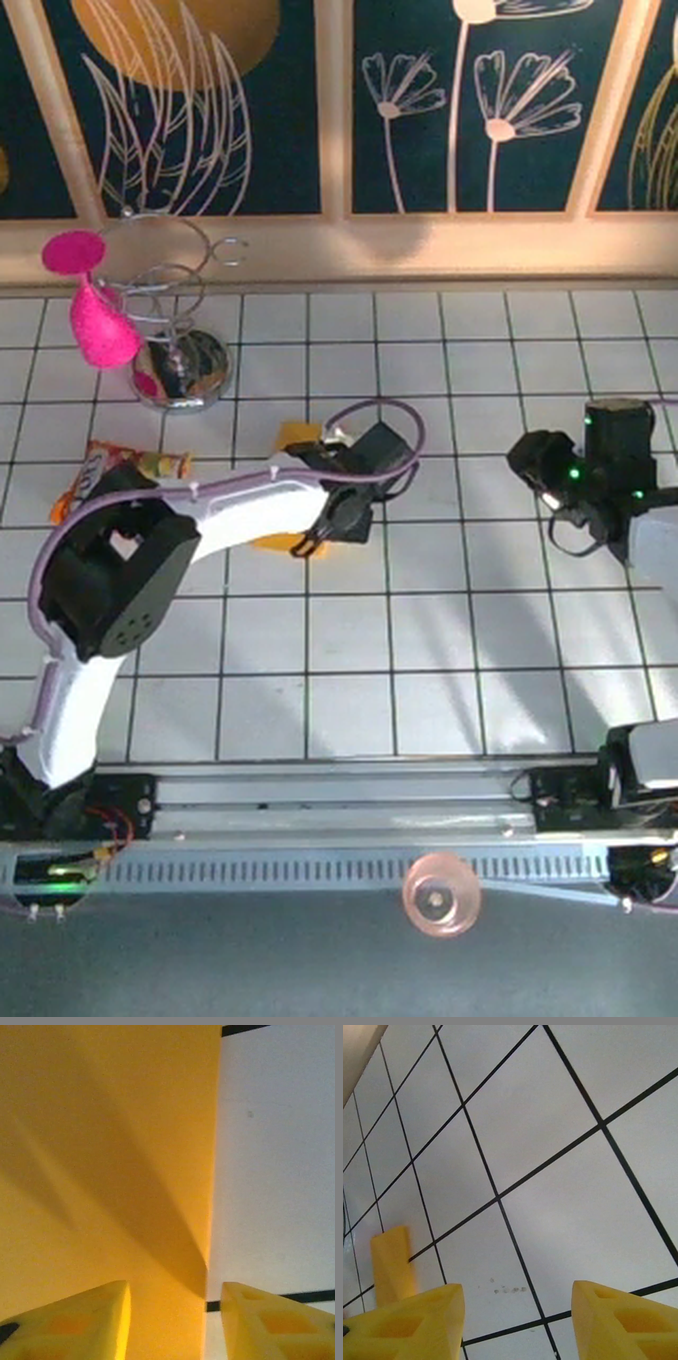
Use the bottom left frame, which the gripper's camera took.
### Find the left/right offset of the paper sheet at (88,1165) relative to the tips of the gripper.
a: right: 0.034 metres
b: left: 0.034 metres
b

### Forward gap along the tool axis between gripper tips and the paper sheet at (88,1165)?
a: 0.072 metres
b: 0.034 metres
b

### From the wrist camera's point of view, how high or low is the paper sheet at (88,1165) relative to the gripper's aim?
a: down: 0.034 metres
b: up: 0.034 metres
b

